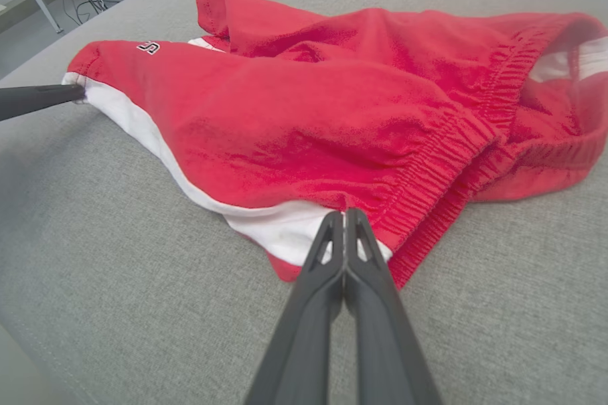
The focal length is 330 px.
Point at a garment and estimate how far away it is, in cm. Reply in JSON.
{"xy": [400, 114], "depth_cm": 13.1}
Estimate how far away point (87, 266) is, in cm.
18.2
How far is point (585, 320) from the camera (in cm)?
11.4
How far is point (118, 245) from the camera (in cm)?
18.6
